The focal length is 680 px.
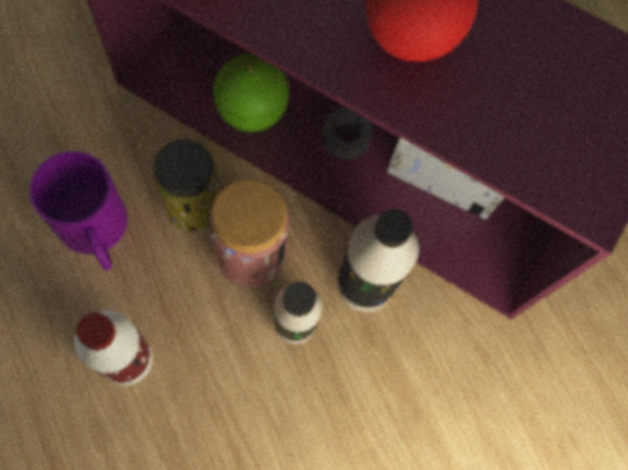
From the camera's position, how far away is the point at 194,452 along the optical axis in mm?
641

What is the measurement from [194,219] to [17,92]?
270 mm

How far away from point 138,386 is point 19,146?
30.0 centimetres

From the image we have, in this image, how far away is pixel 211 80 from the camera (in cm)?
78.0

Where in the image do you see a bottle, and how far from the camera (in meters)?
(377, 260), 0.583 meters

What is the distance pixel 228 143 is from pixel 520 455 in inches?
17.46

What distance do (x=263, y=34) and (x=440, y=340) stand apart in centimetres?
34.7

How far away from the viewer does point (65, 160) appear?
66.1 cm

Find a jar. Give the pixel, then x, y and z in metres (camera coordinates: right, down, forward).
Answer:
(185, 184), at (-0.119, -0.047, 0.630)

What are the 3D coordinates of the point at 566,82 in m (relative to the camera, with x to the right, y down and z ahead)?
(0.199, -0.120, 0.565)

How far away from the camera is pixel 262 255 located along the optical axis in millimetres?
612

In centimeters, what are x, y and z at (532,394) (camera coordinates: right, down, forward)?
(21.9, 16.1, 68.6)

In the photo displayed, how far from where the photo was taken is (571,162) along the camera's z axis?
1.772 ft

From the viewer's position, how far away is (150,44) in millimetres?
787

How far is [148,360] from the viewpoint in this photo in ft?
2.130

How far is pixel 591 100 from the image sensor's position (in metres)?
0.560
